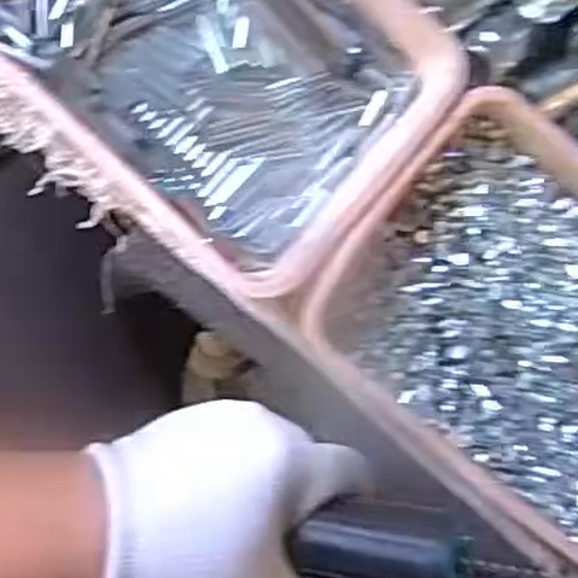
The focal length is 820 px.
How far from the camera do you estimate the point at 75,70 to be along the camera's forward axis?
0.334m

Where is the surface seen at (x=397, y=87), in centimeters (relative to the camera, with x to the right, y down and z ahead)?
(4.9, -9.1, 36.7)

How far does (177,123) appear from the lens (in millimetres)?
352

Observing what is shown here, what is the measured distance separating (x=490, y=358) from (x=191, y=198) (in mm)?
148

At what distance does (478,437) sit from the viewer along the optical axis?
0.371 meters

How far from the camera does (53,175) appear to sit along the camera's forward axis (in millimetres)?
357

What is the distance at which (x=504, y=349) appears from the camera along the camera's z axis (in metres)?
0.373

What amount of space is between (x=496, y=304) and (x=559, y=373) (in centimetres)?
4.0

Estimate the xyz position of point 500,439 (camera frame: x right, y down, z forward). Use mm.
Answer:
(90, 64, 372)

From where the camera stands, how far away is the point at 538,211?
37.4 centimetres

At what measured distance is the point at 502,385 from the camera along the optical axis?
1.225ft

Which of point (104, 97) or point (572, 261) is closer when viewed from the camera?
point (104, 97)

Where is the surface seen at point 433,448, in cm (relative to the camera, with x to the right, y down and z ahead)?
(5.8, 6.3, 34.6)

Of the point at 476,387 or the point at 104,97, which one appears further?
the point at 476,387

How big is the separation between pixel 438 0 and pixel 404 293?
12.6cm

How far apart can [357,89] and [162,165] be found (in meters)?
0.095

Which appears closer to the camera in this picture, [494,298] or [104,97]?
[104,97]

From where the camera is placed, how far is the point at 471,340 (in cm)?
37.0

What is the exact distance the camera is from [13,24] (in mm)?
325

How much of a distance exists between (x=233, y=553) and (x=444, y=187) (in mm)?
174
